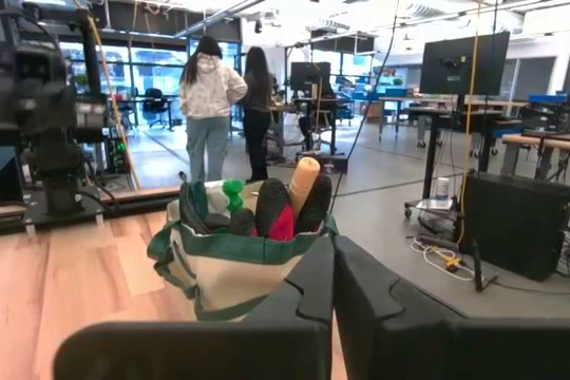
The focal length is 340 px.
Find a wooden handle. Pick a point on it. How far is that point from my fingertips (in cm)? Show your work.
Where the fingertips would meet: at (334, 250), depth ≈ 10.9 cm
Wooden handle: at (304, 185), depth ≈ 26.9 cm
Forward = object depth − fingertip depth = 26.9 − 10.9 = 16.0 cm
Right of the fingertips ≈ -0.8 cm
Down from the fingertips ≈ -2.4 cm
Total distance = √(forward² + right² + down²) = √(16.0² + (-0.8)² + (-2.4)²) = 16.2 cm
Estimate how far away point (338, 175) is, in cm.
461.5
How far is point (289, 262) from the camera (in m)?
0.265
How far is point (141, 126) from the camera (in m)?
5.739
